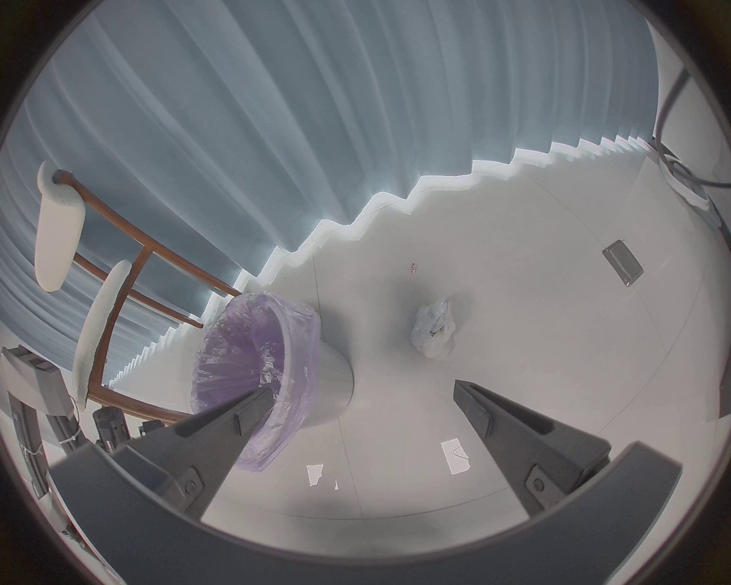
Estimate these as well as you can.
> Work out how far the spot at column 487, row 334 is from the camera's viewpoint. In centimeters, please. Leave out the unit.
35.6
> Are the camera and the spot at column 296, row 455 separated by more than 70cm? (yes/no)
No.
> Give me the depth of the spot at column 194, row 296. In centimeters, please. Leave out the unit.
67.7
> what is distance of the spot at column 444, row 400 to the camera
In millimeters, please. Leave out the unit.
327
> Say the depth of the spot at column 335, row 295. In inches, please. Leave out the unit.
21.3
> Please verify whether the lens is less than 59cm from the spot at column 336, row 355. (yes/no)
Yes.
